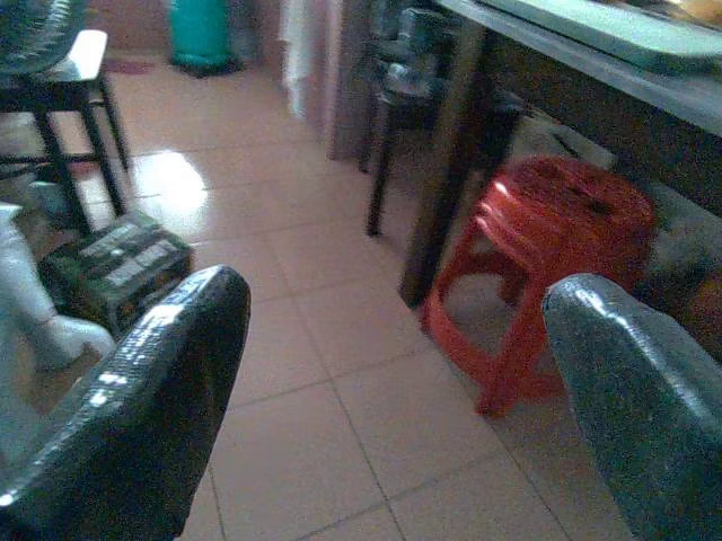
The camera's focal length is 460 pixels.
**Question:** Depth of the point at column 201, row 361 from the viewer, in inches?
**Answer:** approximately 2.9 in

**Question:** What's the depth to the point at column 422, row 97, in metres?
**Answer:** approximately 1.173 m

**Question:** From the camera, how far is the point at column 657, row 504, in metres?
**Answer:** approximately 0.067 m

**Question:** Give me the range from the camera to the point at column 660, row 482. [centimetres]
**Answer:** approximately 6.6 cm

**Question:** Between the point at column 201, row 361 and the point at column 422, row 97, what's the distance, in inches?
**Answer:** approximately 47.3 in

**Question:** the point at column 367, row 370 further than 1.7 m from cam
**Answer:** no

